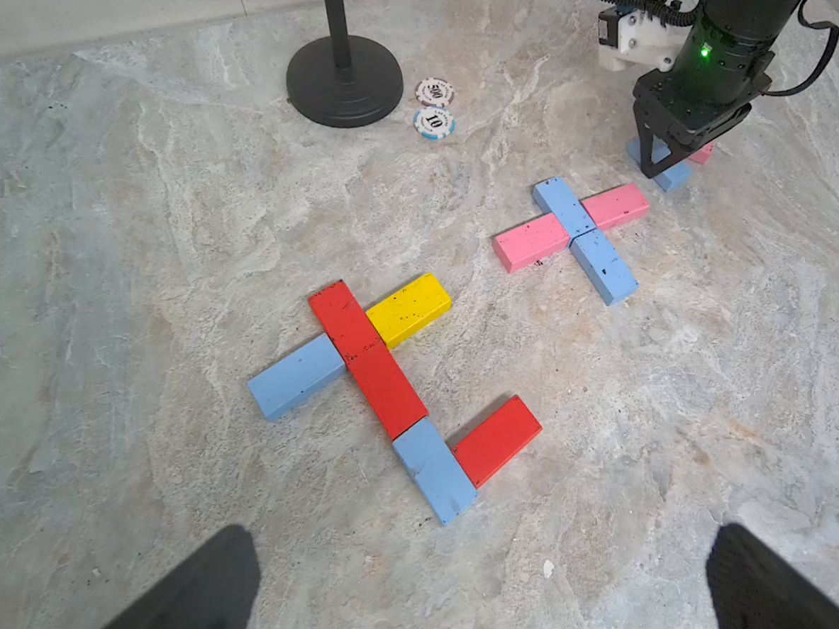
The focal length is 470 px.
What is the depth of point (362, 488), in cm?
31.4
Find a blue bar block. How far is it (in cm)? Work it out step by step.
Pixel: (554, 198)
Endpoints: (542, 182), (583, 234)
Apparent size = √((583 - 542)² + (234 - 182)²) = 66 px
Actual size ≈ 5.9 cm
Distance = focal length × actual size / apparent size = 470 × 5.9 / 66 = 42.0 cm
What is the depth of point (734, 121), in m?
0.41
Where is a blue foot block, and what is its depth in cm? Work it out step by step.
Pixel: (606, 269)
Endpoints: (583, 235), (625, 297)
Apparent size = √((625 - 583)² + (297 - 235)²) = 75 px
Actual size ≈ 6.1 cm
Distance = focal length × actual size / apparent size = 470 × 6.1 / 75 = 38.2 cm
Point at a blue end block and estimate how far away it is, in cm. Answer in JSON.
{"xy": [445, 484], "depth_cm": 30.9}
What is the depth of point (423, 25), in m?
0.55
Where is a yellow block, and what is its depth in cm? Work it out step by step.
Pixel: (421, 301)
Endpoints: (377, 330), (442, 287)
Apparent size = √((442 - 377)² + (330 - 287)²) = 78 px
Actual size ≈ 5.8 cm
Distance = focal length × actual size / apparent size = 470 × 5.8 / 78 = 34.9 cm
